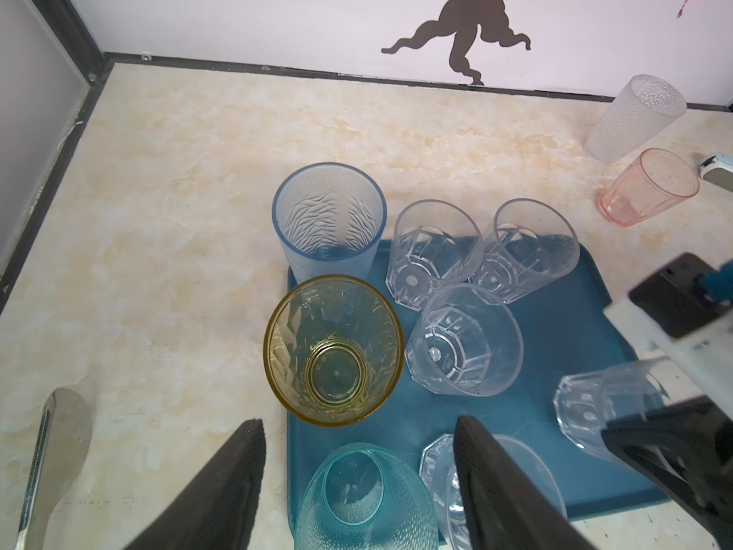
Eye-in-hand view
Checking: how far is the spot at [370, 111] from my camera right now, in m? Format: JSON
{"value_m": 0.470}

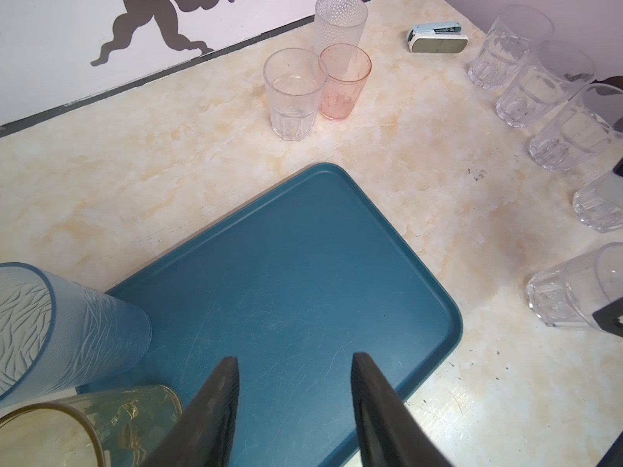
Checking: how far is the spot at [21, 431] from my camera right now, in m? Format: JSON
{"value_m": 0.147}

